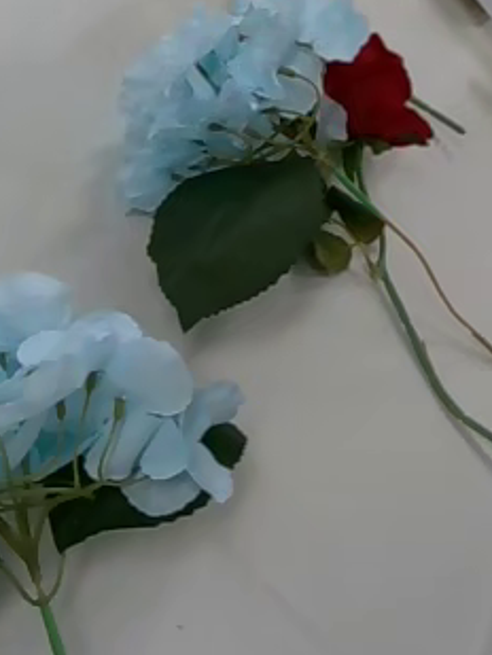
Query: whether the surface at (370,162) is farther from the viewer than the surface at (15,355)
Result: Yes
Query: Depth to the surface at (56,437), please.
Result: 32.7 cm
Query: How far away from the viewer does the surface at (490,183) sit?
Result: 62.2 cm
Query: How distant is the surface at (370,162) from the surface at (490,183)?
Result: 12.0 cm
